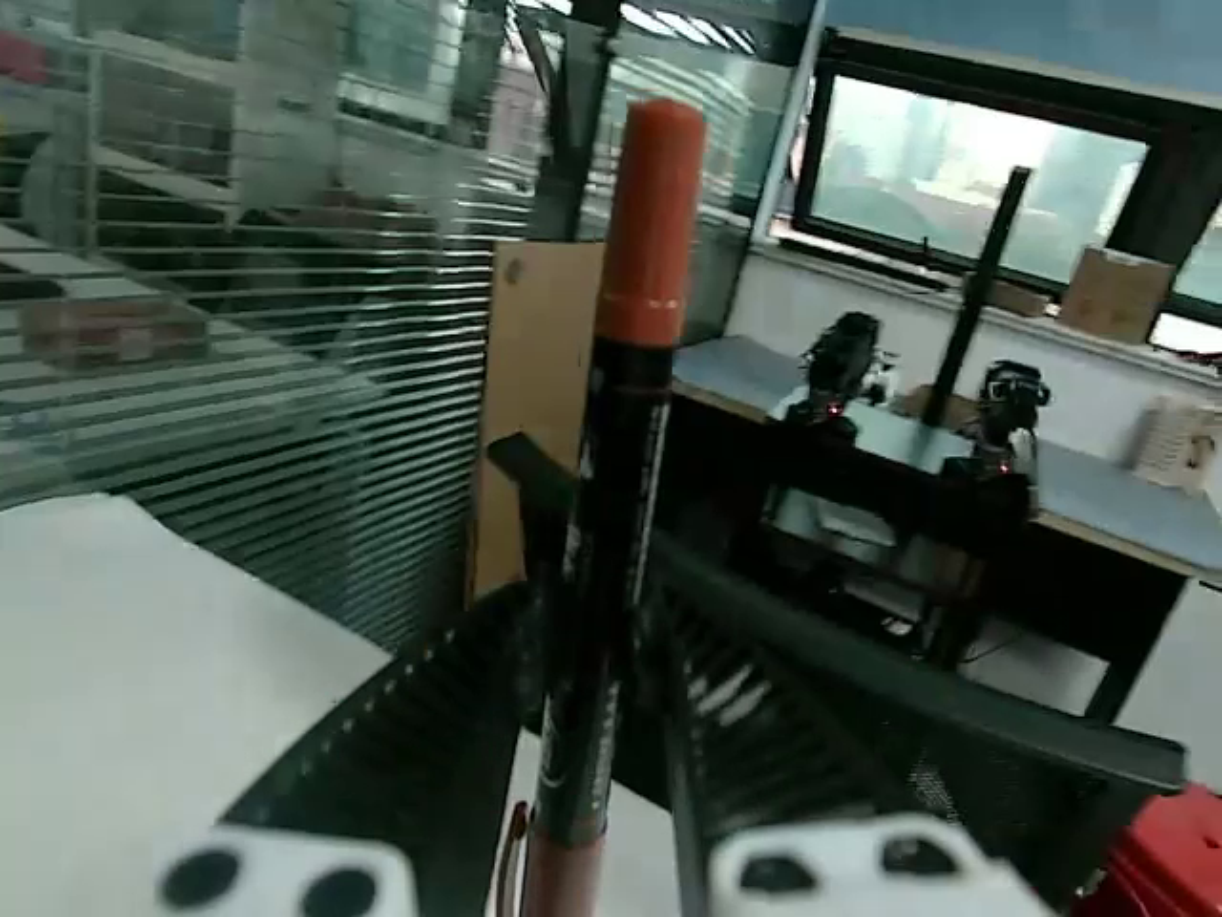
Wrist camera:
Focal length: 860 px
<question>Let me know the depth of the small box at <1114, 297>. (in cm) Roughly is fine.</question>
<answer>approximately 171 centimeters</answer>
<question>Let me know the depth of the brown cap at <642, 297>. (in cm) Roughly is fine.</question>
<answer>approximately 12 centimeters</answer>
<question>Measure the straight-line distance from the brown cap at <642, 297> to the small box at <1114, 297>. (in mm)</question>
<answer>approximately 1879 millimeters</answer>
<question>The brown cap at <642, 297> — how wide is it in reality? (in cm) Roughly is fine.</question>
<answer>approximately 1 centimeter</answer>
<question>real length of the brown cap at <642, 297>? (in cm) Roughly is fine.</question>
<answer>approximately 3 centimeters</answer>
